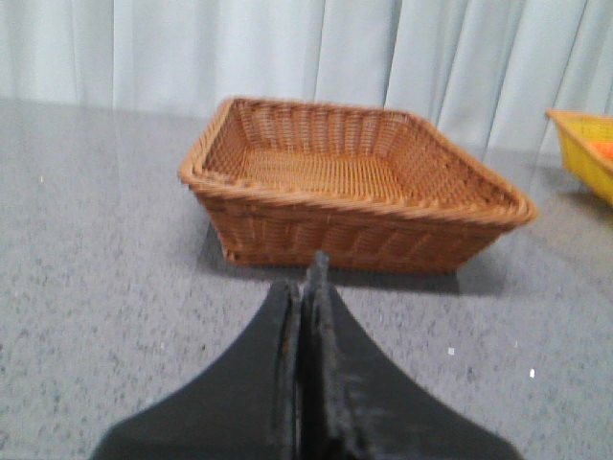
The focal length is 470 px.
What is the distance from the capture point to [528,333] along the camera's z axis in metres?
0.29

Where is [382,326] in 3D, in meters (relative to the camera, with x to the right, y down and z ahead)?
(0.045, 0.071, 0.283)

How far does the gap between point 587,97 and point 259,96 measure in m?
0.55

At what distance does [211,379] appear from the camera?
0.07m

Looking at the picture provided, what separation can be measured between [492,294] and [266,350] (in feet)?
0.94

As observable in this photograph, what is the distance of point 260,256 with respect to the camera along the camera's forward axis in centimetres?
32.5

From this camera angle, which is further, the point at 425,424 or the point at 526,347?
the point at 526,347

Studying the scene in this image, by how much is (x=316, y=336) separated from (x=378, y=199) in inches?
8.06

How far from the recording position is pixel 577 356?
0.904ft

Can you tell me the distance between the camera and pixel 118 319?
0.856 feet

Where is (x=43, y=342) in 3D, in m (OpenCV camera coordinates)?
(-0.132, 0.067, 0.237)

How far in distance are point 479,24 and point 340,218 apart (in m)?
0.58

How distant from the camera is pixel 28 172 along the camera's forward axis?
1.482 feet

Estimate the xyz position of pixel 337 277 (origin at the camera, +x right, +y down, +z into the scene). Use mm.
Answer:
(21, 49, 331)

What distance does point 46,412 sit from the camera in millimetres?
198

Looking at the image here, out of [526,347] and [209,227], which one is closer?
[526,347]

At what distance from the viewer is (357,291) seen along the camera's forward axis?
1.039ft

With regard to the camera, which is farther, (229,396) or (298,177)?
(298,177)

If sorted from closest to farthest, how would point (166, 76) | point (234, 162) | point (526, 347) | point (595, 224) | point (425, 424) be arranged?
point (425, 424), point (526, 347), point (234, 162), point (595, 224), point (166, 76)

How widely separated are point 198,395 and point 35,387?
18.4cm

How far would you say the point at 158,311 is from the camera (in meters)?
0.27

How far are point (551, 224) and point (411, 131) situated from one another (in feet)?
0.59

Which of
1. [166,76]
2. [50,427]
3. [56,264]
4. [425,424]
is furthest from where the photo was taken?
[166,76]
